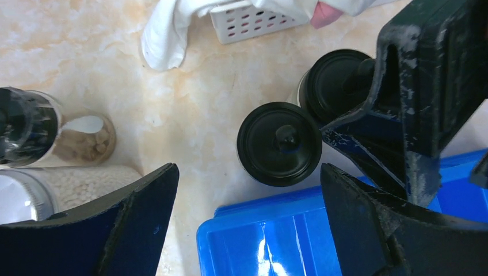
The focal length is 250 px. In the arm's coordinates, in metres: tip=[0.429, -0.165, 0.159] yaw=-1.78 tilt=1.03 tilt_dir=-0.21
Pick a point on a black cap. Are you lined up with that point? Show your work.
Black cap: at (278, 136)
Going straight down, the gripper lands at: (247, 171)
Error right in the picture ~ 0.016 m
Error up in the picture ~ 0.019 m
Picture right, in the arm's axes = (cos(yaw), sin(yaw)) = (cos(-1.78), sin(-1.78)) = (-0.208, -0.978)
Picture up, in the arm's axes = (-sin(yaw), cos(yaw)) = (0.978, -0.208)
Move = error right * picture right + error up * picture up = 0.016 * (-0.208, -0.978) + 0.019 * (0.978, -0.208) = (0.015, -0.020) m
New position = tip + move = (0.429, -0.165) + (0.015, -0.020) = (0.444, -0.185) m
Distance to move = sqrt(0.015**2 + (-0.020)**2) = 0.025 m
Lined up (within 0.02 m)? 0.025 >= 0.02, so no
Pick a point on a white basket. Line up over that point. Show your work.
White basket: at (243, 22)
Going straight down, the gripper lands at: (247, 171)
Error right in the picture ~ -0.005 m
Error up in the picture ~ 0.153 m
Picture right, in the arm's axes = (cos(yaw), sin(yaw)) = (cos(-1.78), sin(-1.78)) = (-0.208, -0.978)
Picture up, in the arm's axes = (-sin(yaw), cos(yaw)) = (0.978, -0.208)
Move = error right * picture right + error up * picture up = -0.005 * (-0.208, -0.978) + 0.153 * (0.978, -0.208) = (0.151, -0.027) m
New position = tip + move = (0.429, -0.165) + (0.151, -0.027) = (0.580, -0.192) m
Distance to move = sqrt(0.151**2 + (-0.027)**2) = 0.153 m
Already lined up (within 0.02 m)? 0.153 >= 0.02, so no
